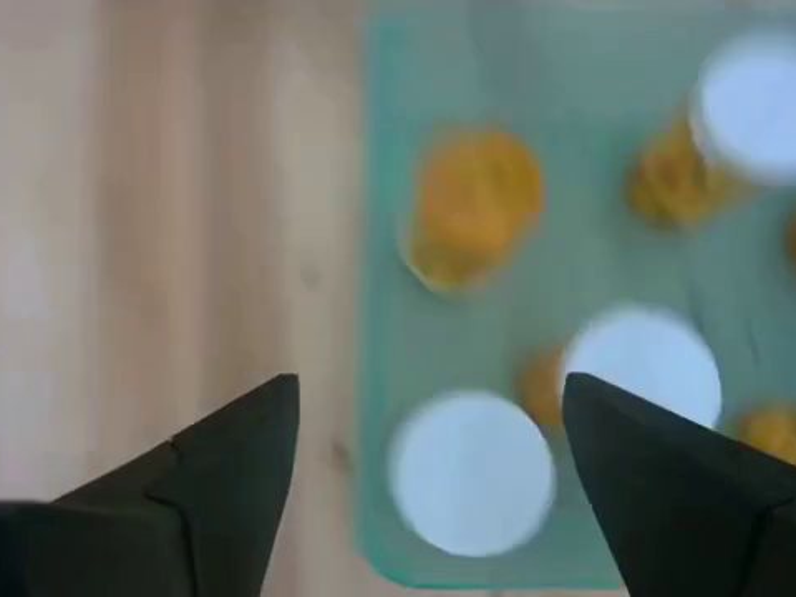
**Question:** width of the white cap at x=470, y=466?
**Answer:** around 0.046 metres

